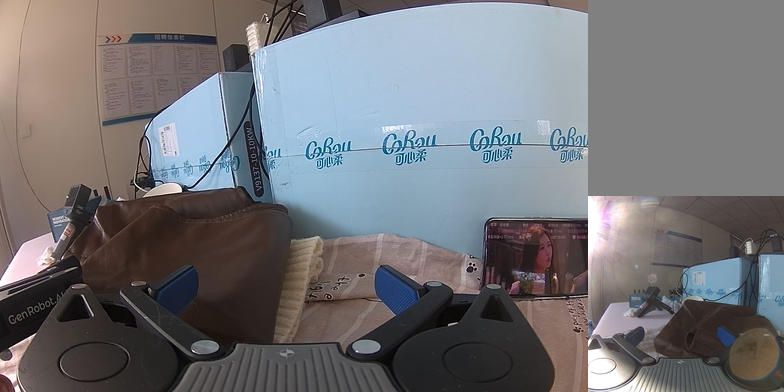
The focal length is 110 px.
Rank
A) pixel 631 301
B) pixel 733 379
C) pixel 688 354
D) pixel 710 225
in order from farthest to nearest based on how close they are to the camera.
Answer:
pixel 710 225 → pixel 631 301 → pixel 688 354 → pixel 733 379

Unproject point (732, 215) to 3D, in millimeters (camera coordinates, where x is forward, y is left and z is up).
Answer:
(2125, -1158, 1954)

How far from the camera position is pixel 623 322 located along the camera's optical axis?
42.0 centimetres

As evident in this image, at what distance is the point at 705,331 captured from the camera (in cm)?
18.6

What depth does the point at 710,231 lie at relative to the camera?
9.016 ft

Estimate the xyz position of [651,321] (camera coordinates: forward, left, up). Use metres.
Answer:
(0.460, 0.149, -0.119)

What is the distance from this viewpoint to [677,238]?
227.1 centimetres

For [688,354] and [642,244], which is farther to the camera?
[642,244]

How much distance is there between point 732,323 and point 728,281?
225 mm

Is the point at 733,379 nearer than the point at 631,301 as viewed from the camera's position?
Yes

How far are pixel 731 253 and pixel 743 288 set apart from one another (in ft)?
0.750

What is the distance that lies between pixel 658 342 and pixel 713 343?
0.097m

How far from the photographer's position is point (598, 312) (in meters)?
1.206

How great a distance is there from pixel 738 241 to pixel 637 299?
13.188 ft

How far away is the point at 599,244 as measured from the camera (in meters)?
1.122

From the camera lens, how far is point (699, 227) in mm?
2562

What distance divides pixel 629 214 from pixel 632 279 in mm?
1410

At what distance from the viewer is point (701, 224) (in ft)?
8.497

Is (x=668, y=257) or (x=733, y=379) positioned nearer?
(x=733, y=379)

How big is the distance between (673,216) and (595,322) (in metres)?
2.593

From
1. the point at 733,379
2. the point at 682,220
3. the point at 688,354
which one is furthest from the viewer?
the point at 682,220

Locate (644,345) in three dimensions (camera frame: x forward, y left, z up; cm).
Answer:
(22.6, 9.4, -11.6)

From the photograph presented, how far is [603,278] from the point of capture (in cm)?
152.3
